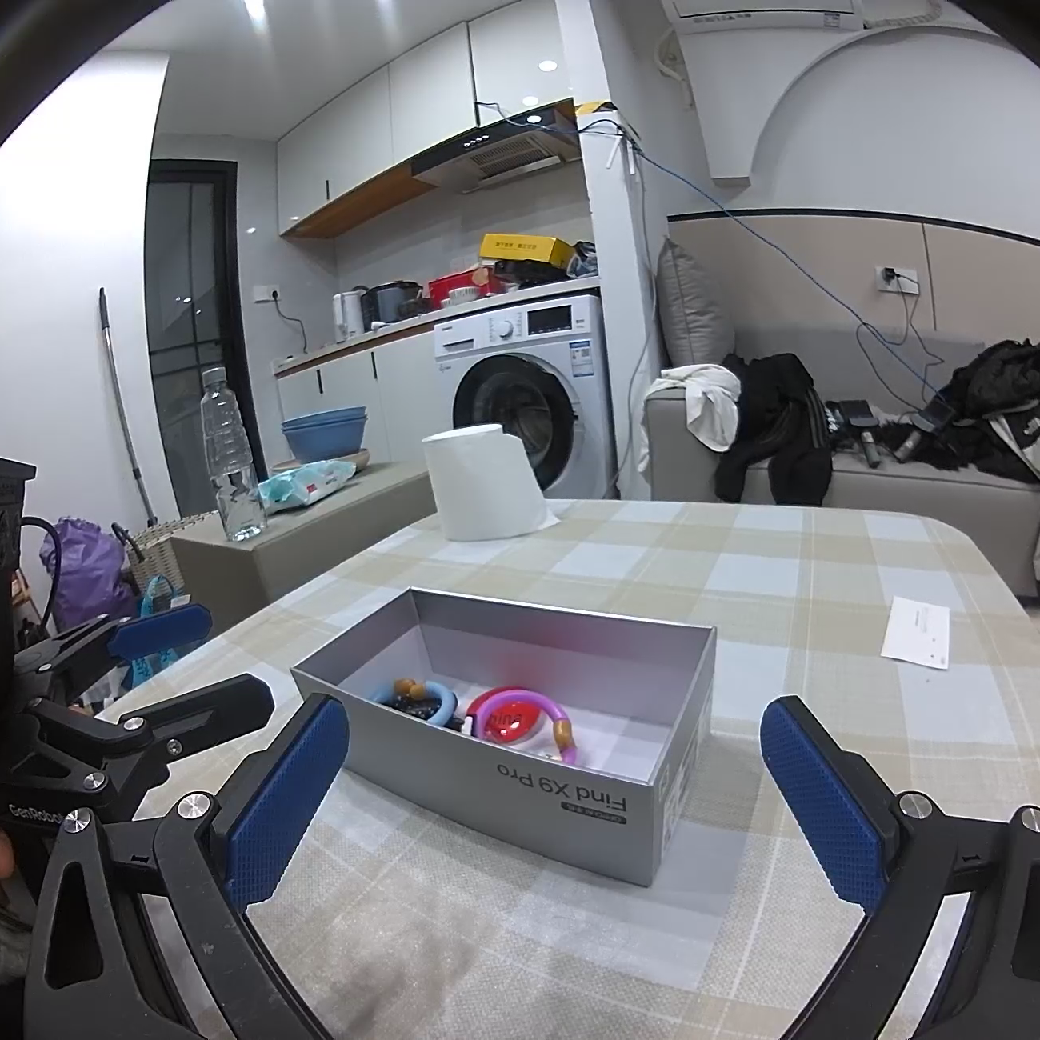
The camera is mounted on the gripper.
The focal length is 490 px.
Q: If the white paper roll at (487, 493) drifted to the left in the image, would it gain clearance from the paper slip at (918, 634)?
A: yes
Q: With only leftward moves allowed in the camera's view, which of the white paper roll at (487, 493) or the paper slip at (918, 634) should be moved to close the gap between them?
A: the paper slip
Q: With +z pointing forward from the camera, does the white paper roll at (487, 493) have the greater z coordinate compared with the paper slip at (918, 634)?
A: yes
Q: To stretch a string straight from the camera to one object, which needs the longer string, the paper slip at (918, 634) or the white paper roll at (487, 493)?
A: the white paper roll
